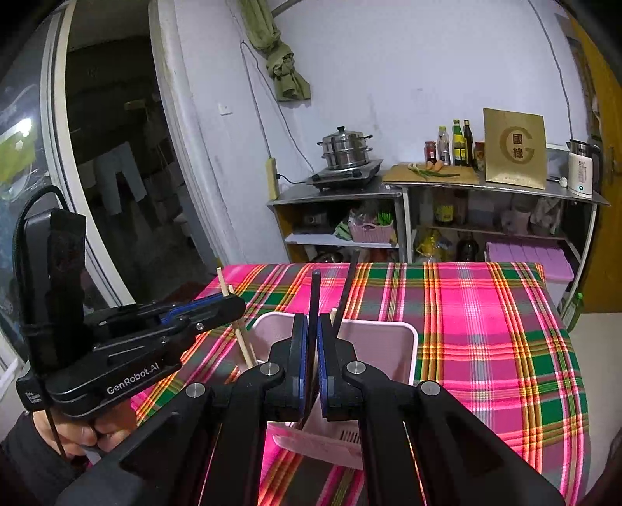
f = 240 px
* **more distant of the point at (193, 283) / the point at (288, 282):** the point at (193, 283)
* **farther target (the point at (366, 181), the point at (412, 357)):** the point at (366, 181)
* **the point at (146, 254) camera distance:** 237cm
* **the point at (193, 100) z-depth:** 84cm
